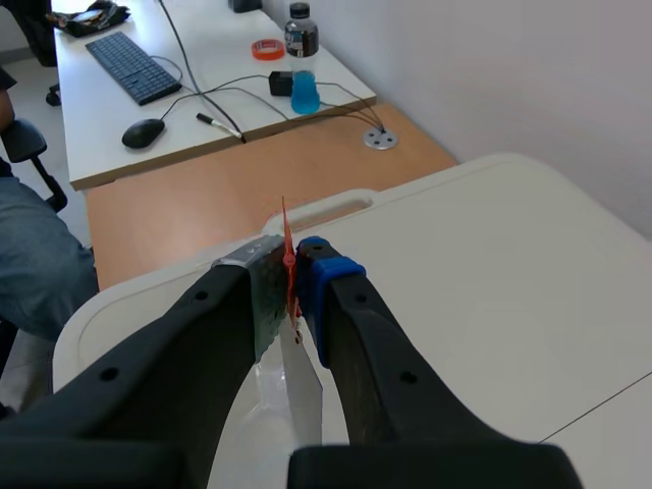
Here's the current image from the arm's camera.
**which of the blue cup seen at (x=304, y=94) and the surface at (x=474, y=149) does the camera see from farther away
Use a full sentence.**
Measured from the camera, the farther of the blue cup seen at (x=304, y=94) and the surface at (x=474, y=149) is the blue cup seen at (x=304, y=94).

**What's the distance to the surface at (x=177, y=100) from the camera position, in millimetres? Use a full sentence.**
Looking through the camera, the surface at (x=177, y=100) is about 973 mm away.

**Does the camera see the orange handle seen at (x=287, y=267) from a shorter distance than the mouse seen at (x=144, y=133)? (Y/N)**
Y.

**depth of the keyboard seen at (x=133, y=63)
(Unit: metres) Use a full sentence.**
The keyboard seen at (x=133, y=63) is at a depth of 1.068 m.

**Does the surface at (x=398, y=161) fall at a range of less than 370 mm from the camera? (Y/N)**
N.

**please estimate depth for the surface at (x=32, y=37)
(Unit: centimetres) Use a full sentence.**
The depth of the surface at (x=32, y=37) is 201.9 cm.

